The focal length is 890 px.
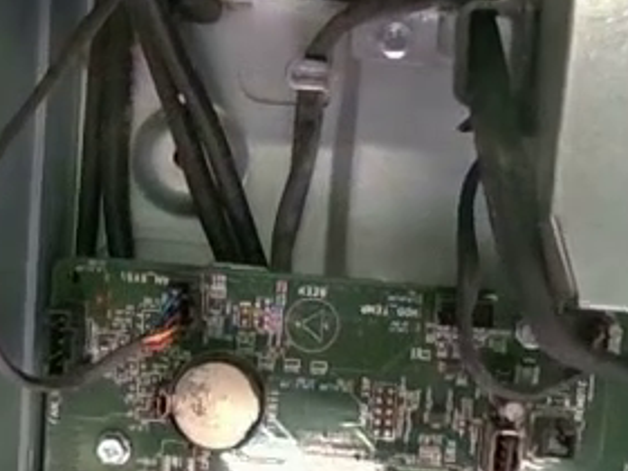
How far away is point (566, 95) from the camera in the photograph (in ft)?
0.386

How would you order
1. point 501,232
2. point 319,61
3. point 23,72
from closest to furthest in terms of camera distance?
point 501,232 < point 23,72 < point 319,61

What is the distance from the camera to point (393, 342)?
0.205m

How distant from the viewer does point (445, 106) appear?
0.699 feet

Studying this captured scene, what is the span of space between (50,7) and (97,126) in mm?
34

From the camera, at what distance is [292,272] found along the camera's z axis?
0.218 m

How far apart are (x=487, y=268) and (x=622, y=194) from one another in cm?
9.2

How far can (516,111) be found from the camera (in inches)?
5.25

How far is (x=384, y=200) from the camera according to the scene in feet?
0.711

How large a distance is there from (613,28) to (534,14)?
0.018 meters

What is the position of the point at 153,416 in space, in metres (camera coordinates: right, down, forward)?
(-0.037, 0.042, 0.209)

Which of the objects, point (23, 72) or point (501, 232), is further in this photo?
point (23, 72)

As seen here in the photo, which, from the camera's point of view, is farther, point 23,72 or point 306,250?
point 306,250

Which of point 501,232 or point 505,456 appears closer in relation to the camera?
point 501,232

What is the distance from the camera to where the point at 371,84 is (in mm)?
214

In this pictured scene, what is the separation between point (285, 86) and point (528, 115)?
98 millimetres

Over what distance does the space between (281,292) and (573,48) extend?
0.346 feet

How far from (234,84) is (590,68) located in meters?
0.117

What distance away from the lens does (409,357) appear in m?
0.205

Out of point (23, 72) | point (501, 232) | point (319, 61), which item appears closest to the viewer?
point (501, 232)

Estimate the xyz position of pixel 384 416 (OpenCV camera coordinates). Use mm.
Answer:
(17, 42, 207)

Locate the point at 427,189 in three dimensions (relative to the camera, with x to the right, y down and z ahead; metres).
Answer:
(0.028, -0.011, 0.215)

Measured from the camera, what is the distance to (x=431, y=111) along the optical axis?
0.701 feet
